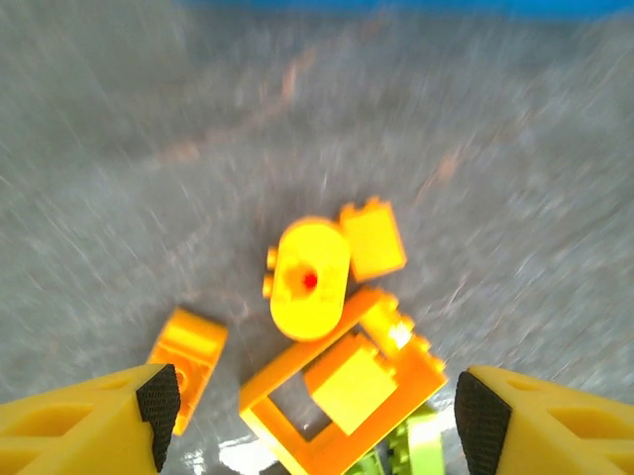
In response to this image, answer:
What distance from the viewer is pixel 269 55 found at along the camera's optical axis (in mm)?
233

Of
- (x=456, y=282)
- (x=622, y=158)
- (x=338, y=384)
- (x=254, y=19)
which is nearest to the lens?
(x=338, y=384)

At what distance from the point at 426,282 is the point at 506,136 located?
113 millimetres

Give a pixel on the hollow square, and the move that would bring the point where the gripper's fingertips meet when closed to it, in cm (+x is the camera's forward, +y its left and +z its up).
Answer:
(342, 391), offset (11.4, -1.5, -4.7)

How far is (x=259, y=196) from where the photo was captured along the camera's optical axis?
0.23 m

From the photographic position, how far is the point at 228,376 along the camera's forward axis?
229 mm

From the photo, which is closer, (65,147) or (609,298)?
(65,147)

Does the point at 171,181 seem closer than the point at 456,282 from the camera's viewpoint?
Yes

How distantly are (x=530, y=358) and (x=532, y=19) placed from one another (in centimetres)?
23.0

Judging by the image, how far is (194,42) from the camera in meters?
0.23

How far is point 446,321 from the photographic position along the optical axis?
0.25 metres

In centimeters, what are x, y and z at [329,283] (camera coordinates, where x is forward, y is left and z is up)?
(20.5, -0.9, -2.4)

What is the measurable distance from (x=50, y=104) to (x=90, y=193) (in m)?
0.05

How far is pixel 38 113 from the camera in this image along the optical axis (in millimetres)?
212

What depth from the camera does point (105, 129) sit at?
21.8cm

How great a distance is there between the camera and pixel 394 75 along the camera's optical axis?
0.25 metres

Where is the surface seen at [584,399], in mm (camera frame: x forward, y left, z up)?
(72, -51, -30)

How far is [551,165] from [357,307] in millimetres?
170
